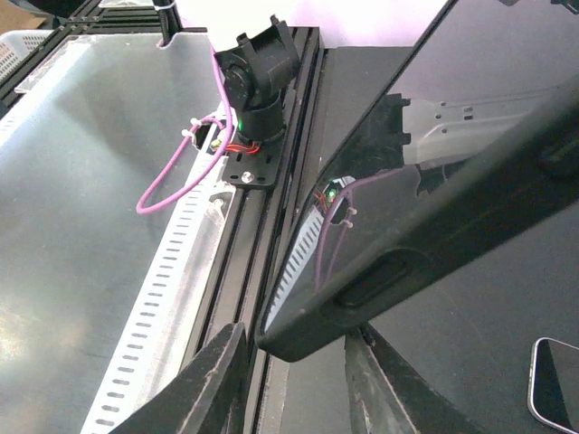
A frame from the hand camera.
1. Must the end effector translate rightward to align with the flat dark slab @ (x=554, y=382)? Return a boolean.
True
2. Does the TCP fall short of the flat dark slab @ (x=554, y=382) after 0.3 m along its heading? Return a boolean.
False
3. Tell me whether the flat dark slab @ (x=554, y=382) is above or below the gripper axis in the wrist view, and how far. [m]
0.177 m down
